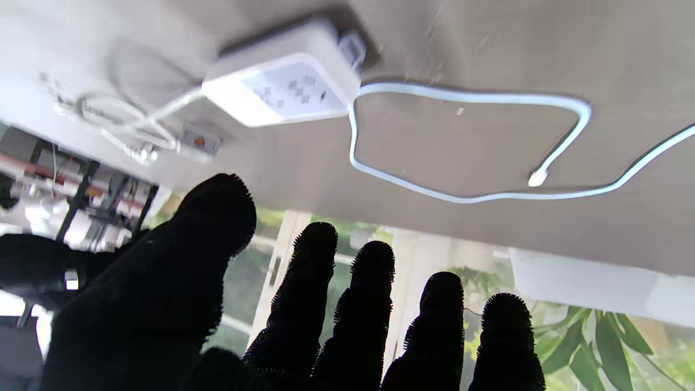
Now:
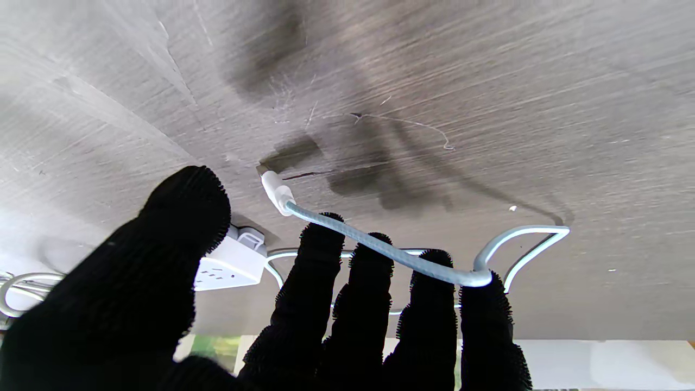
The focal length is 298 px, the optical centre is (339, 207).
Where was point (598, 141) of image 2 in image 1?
out of view
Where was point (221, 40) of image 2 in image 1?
out of view
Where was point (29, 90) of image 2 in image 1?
out of view
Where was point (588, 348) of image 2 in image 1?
[652, 280]
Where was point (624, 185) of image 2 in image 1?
out of view
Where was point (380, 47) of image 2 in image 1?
out of view
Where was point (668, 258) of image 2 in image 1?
out of view
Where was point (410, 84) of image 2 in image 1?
out of view
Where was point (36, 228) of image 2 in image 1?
[108, 23]
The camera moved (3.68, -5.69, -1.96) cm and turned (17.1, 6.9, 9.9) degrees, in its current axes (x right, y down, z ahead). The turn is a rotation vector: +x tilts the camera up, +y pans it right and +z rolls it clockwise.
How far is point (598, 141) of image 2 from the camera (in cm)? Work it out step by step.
Match in image 1: out of view, so can't triangulate
Depth by eye: about 11.3 cm
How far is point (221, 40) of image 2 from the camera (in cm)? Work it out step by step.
Match in image 1: out of view, so can't triangulate
Depth by eye: about 9.2 cm
